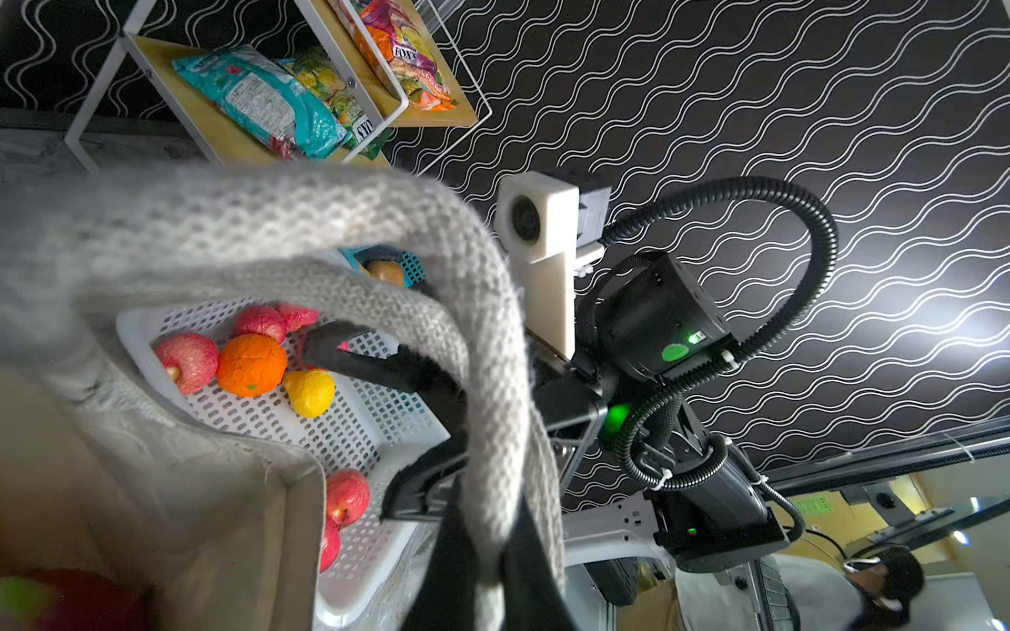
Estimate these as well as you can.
Question: How much is the width of the snack packet located at <261, 97>? Tell me briefly.
Answer: Something like 0.073 meters.

Question: The snack packet located at <261, 97> — depth? Answer in a sentence.
Answer: The snack packet located at <261, 97> sits about 0.351 meters away.

Question: Checking: how far is the orange located at <254, 358> from my camera right now? Tell me briefly.
Answer: Somewhere near 0.387 meters.

